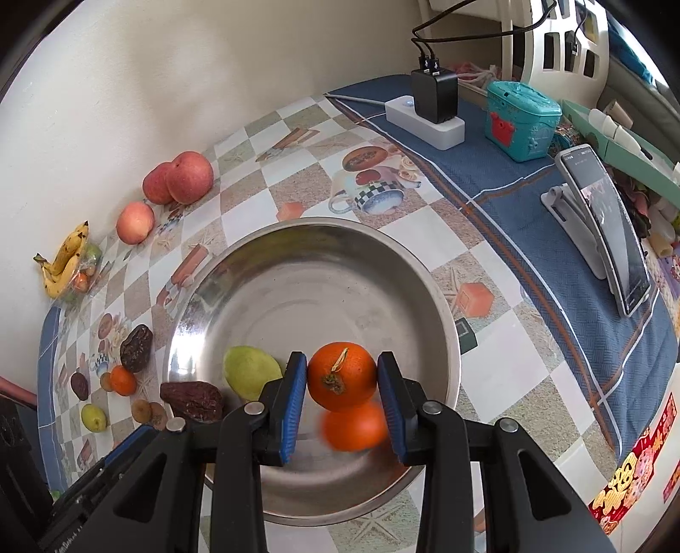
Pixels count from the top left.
camera to the spot at pixel 447,240 distance pls
[millimetres]
Answer: 210
Which of the spot at pixel 245,104 and the spot at pixel 187,396 is at the greater distance from the camera?
Answer: spot at pixel 245,104
Which one is more in the foreground, the spot at pixel 185,396 or the spot at pixel 262,269?
Answer: spot at pixel 185,396
Given the spot at pixel 427,250 and the spot at pixel 176,265, return the one closer to the camera.
Answer: spot at pixel 427,250
how far is the spot at pixel 447,240 from the spot at pixel 245,104 in real life
[millimetres]
Answer: 445
